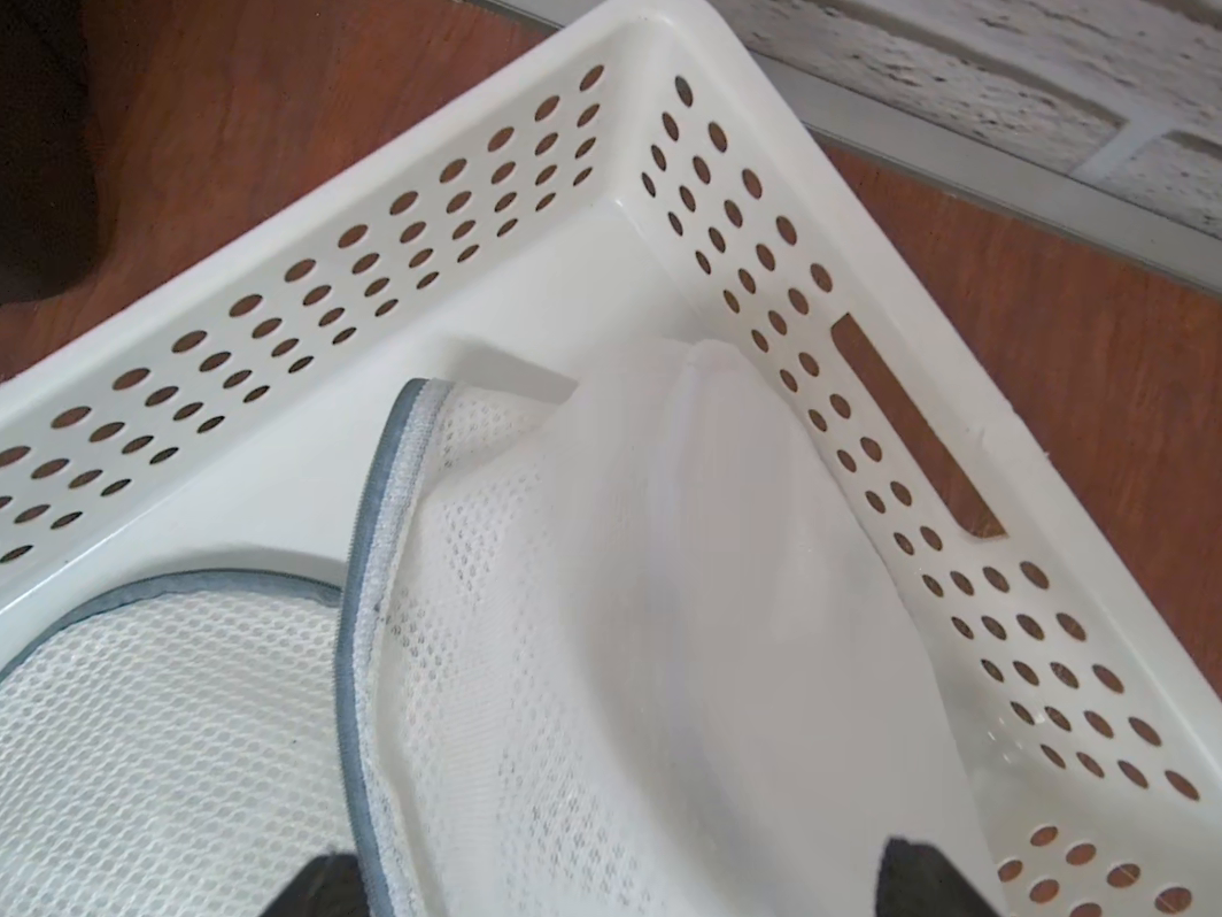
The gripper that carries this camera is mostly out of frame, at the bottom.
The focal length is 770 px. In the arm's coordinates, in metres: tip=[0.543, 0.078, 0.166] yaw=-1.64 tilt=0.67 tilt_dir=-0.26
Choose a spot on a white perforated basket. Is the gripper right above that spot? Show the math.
White perforated basket: at (329, 306)
Where the gripper would land: (559, 727)
Error right in the image: about -0.068 m
Error up in the image: about 0.108 m
Image right, in the arm's axes = (cos(yaw), sin(yaw)) = (cos(-1.64), sin(-1.64)) = (-0.069, -0.998)
Image up, in the arm's axes = (-sin(yaw), cos(yaw)) = (0.998, -0.069)
Move = error right * image right + error up * image up = -0.068 * (-0.069, -0.998) + 0.108 * (0.998, -0.069) = (0.112, 0.060) m
New position = tip + move = (0.543, 0.078) + (0.112, 0.060) = (0.655, 0.138) m
Distance to move = sqrt(0.112^2 + 0.060^2) = 0.127 m
Lined up (within 0.02 m)? 0.127 >= 0.02, so no
